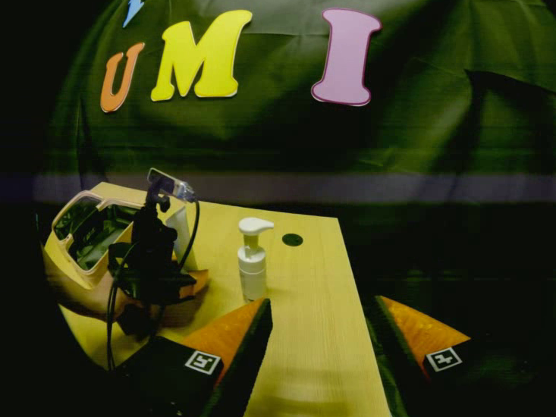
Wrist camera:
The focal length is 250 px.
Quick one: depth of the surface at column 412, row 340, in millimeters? The depth is 89 mm.
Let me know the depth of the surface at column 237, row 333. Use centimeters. Maybe 11.1 cm.
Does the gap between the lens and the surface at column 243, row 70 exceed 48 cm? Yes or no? Yes
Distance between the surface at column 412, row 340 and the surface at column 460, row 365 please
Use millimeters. It comes to 34 mm.
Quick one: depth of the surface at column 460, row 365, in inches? Looks like 2.2 in.
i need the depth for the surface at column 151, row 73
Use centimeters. That's 67.5 cm.
